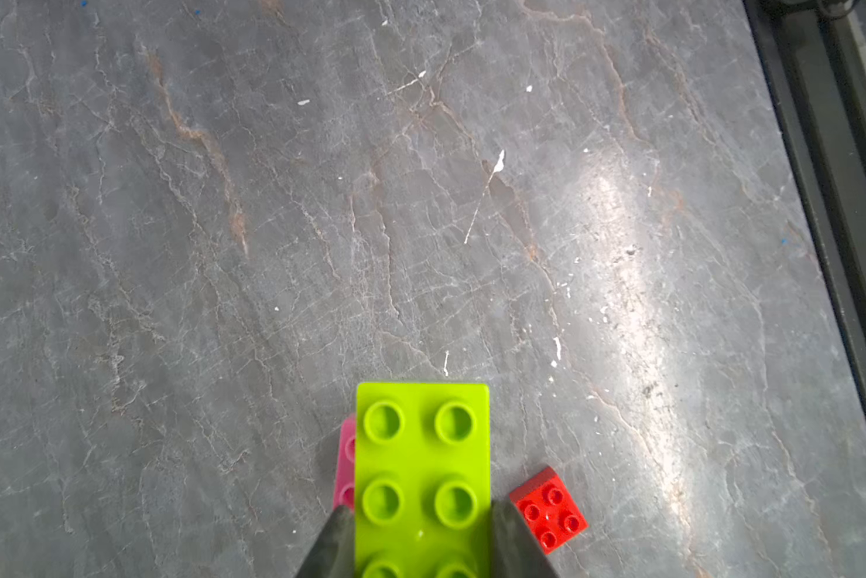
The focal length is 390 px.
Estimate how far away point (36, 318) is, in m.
0.29
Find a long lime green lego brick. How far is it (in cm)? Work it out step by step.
Position in the image: (423, 456)
Endpoints: (356, 514), (489, 514)
Span in pixels = 489 - 356 = 133 px
True span ≈ 3.0 cm
Depth = focal length × true span / span in pixels = 390 × 3.0 / 133 = 8.8 cm
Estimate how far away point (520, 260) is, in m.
0.27
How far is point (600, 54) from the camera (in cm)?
27.9
